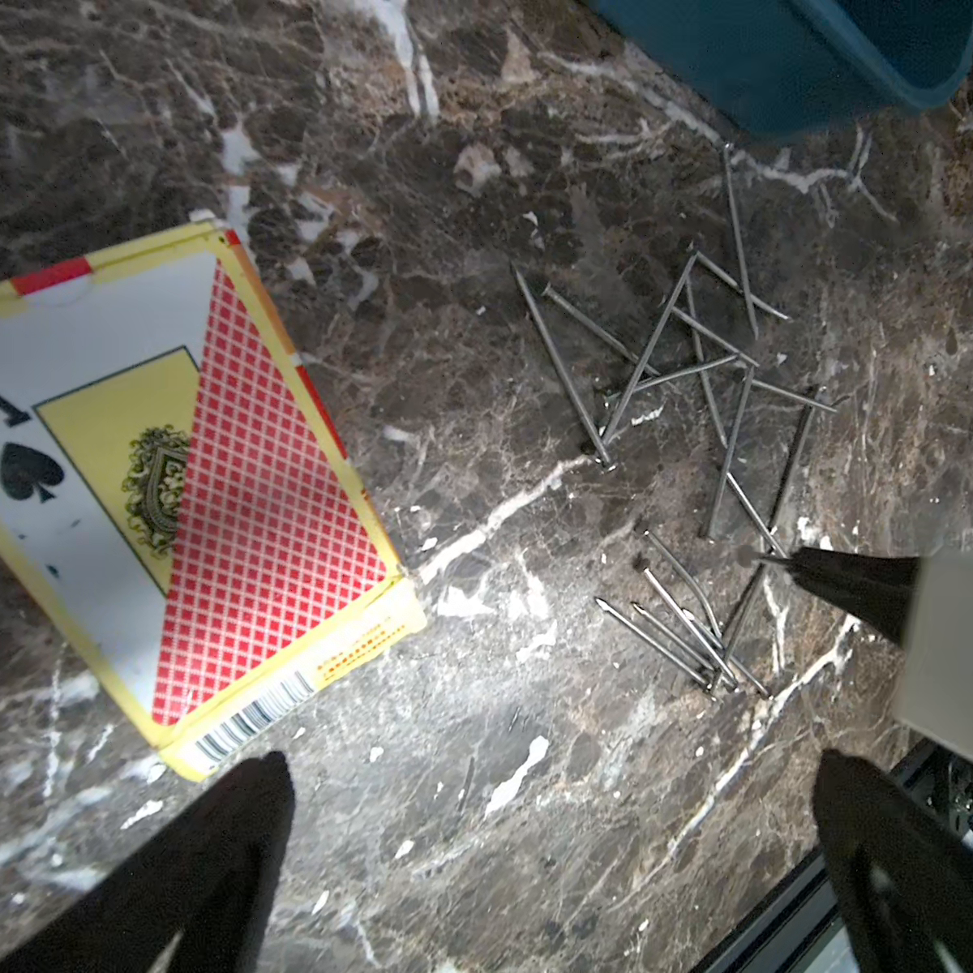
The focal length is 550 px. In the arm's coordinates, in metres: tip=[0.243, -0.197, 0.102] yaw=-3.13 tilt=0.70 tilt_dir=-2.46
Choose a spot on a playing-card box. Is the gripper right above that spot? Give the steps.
Playing-card box: at (101, 396)
Where the gripper would land: (399, 633)
Gap right in the picture: about -0.066 m
Gap up in the picture: about 0.065 m
Picture right, in the arm's axes = (cos(yaw), sin(yaw)) = (cos(-3.13), sin(-3.13)) = (-1.000, -0.012)
Picture up, in the arm's axes = (-sin(yaw), cos(yaw)) = (0.012, -1.000)
Move = gap right * picture right + gap up * picture up = -0.066 * (-1.000, -0.012) + 0.065 * (0.012, -1.000) = (0.067, -0.064) m
New position = tip + move = (0.243, -0.197) + (0.067, -0.064) = (0.310, -0.261) m
Length of the move = sqrt(0.067^2 + (-0.064)^2) = 0.093 m
Lined up (within 0.02 m)? 0.093 >= 0.02, so no
